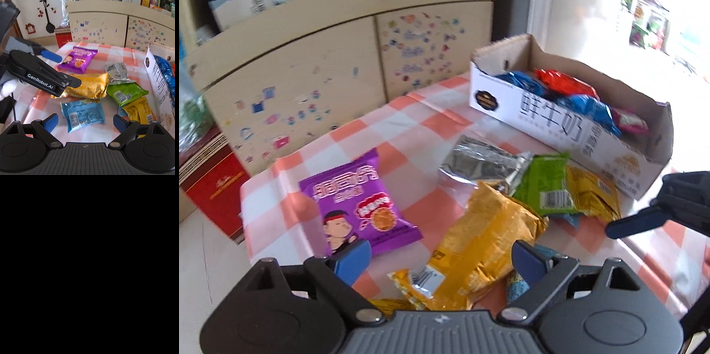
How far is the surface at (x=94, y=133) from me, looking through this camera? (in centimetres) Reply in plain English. I'd estimate 17.9 centimetres.
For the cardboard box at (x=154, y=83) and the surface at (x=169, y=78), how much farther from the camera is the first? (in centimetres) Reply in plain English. Close to 4.6 centimetres.
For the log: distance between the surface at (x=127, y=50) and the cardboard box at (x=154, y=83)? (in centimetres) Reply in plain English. My estimate is 22.8 centimetres.
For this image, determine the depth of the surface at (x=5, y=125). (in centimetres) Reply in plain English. Close to 19.1 centimetres.
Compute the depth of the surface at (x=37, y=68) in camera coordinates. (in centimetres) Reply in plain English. It's 10.7 centimetres away.
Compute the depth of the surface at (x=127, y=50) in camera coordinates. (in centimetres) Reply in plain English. It's roughly 39.0 centimetres from the lens.
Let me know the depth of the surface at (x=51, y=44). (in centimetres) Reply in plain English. The depth is 111.1 centimetres.
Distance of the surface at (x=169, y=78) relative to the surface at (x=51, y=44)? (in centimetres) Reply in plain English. They're about 124.3 centimetres apart.
